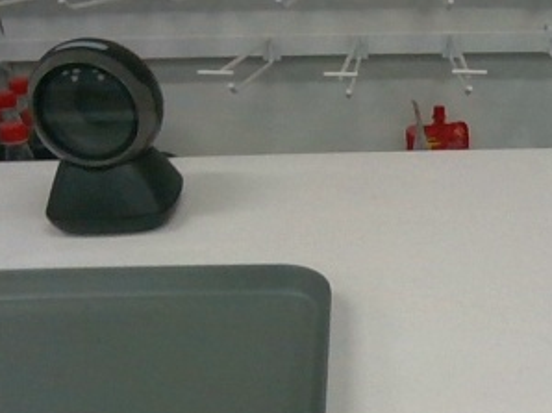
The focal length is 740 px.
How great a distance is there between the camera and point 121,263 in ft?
1.81

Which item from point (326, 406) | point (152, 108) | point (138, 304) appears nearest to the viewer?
point (326, 406)

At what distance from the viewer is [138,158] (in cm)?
59.5

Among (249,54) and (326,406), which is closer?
(326,406)

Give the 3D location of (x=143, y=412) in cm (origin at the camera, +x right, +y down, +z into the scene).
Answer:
(-6.9, 10.7, 39.1)

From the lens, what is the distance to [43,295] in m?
0.50

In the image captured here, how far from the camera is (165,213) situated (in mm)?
596

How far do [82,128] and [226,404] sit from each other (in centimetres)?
27.8

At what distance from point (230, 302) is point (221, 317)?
0.055ft

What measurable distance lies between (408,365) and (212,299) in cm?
14.0

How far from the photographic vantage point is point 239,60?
1.16 meters

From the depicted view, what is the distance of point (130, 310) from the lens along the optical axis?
1.578 ft

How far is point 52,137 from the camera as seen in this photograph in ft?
1.92

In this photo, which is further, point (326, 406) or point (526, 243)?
point (526, 243)

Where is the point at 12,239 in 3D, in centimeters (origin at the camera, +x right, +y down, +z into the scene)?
(-19.8, 2.8, 60.4)

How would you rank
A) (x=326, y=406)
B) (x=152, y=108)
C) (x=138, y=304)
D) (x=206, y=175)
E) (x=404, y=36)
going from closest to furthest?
(x=326, y=406), (x=138, y=304), (x=152, y=108), (x=206, y=175), (x=404, y=36)

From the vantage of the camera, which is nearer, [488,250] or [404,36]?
[488,250]

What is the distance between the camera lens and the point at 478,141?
117.4 cm

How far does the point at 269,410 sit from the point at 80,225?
10.67 inches

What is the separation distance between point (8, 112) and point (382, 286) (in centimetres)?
74.7

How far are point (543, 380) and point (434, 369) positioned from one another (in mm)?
61

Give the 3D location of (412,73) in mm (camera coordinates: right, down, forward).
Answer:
(206, -201, 1139)

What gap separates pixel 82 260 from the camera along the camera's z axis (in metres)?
0.56
